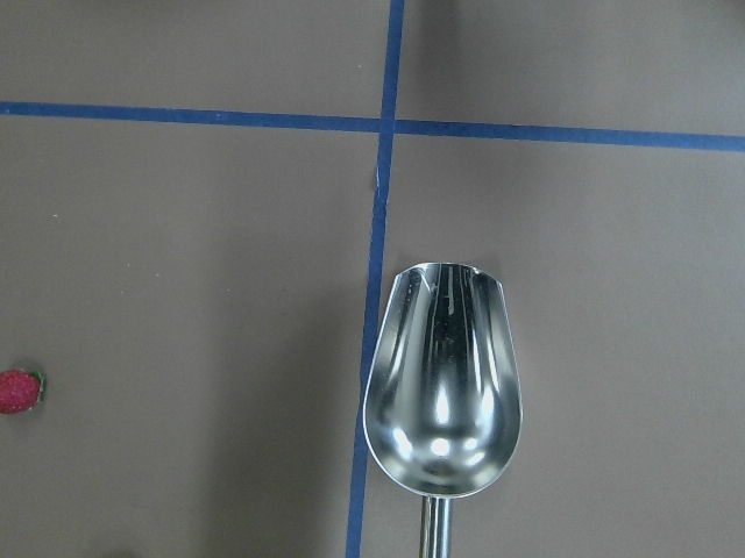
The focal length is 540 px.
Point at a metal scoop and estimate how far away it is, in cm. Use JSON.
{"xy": [441, 379], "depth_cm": 35.1}
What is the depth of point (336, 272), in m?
0.380
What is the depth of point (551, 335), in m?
0.367
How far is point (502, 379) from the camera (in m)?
0.350
